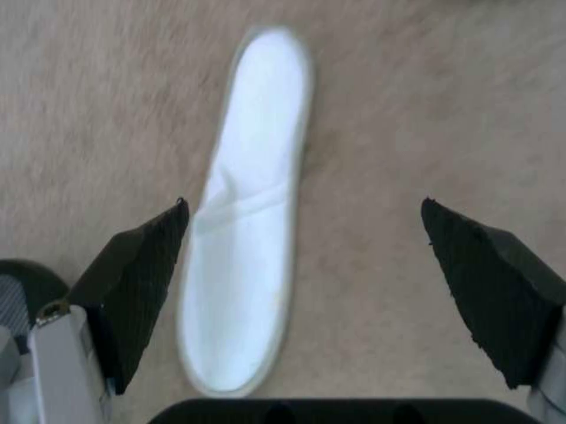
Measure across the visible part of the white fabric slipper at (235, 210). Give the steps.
Physical size ≈ 9.0 cm
Edge pixels: (200, 207), (294, 217)
Apparent size = sqrt((294 - 200)^2 + (217 - 207)^2) = 95 px
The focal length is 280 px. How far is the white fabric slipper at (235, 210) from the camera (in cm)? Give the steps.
Distance from the camera = focal length * physical size / apparent size = 280 * 9.0 / 95 = 26.5 cm
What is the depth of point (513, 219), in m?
0.232
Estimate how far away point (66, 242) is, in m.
0.328
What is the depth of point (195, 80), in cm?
30.4
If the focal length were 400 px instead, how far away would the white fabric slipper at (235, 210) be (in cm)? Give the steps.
Distance from the camera = focal length * physical size / apparent size = 400 * 9.0 / 95 = 37.9 cm
